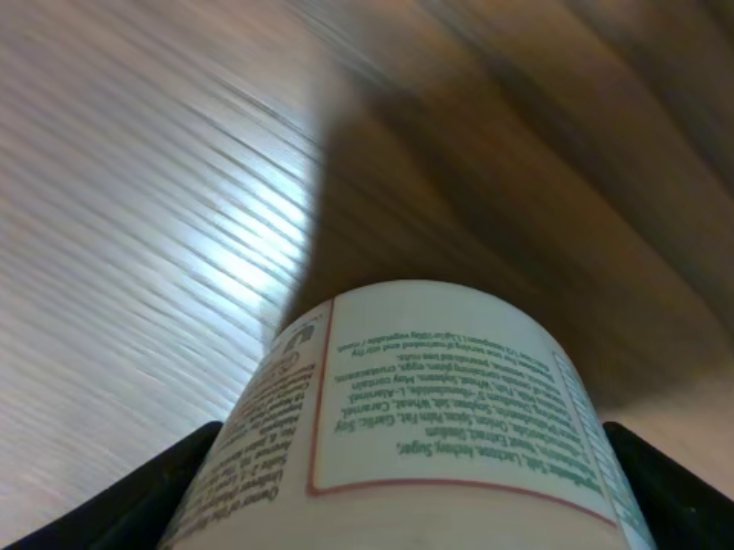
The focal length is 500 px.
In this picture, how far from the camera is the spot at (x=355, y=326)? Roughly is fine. About 8 centimeters.
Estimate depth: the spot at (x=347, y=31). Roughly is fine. About 8 centimeters.
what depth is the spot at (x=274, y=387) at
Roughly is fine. About 8 centimeters.
